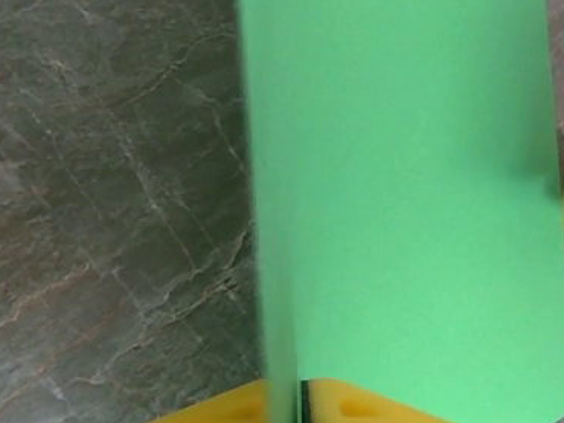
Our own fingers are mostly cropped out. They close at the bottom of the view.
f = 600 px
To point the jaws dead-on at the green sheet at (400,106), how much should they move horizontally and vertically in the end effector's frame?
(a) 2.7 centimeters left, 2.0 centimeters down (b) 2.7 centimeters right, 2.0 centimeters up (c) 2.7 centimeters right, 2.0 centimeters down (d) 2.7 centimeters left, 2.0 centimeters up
(b)
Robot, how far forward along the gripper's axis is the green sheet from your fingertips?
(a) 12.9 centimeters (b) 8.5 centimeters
(b)
